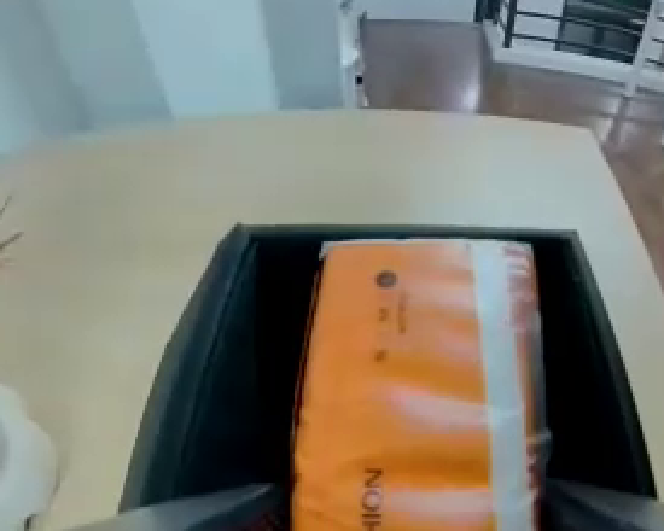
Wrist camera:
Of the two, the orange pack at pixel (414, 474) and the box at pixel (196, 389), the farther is the box.
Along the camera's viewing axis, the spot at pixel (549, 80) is 2.35 metres out.
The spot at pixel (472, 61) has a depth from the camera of 2.63 metres.
